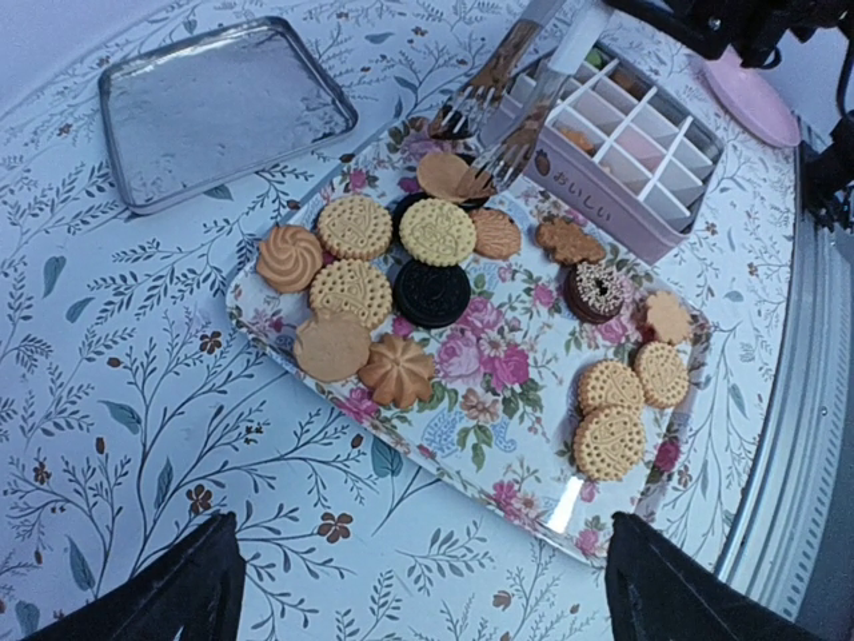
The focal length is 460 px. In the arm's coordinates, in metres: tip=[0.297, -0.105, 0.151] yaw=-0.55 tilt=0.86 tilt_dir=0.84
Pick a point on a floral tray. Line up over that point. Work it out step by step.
Floral tray: pixel (494, 430)
Going straight down, the gripper lands at: (369, 515)
Offset right in the image ~ 0.071 m
Offset up in the image ~ 0.048 m
Image right, in the arm's axes = (cos(yaw), sin(yaw)) = (cos(-0.55), sin(-0.55)) = (0.853, -0.523)
Image up, in the arm's axes = (-sin(yaw), cos(yaw)) = (0.523, 0.853)
Move = offset right * image right + offset up * image up = 0.071 * (0.853, -0.523) + 0.048 * (0.523, 0.853) = (0.086, 0.004) m
Goal = tip + move = (0.297, -0.105) + (0.086, 0.004) = (0.383, -0.101) m
Distance to move = sqrt(0.086**2 + 0.004**2) = 0.086 m
Lined up before moving (within 0.02 m)? 0.086 >= 0.02, so no
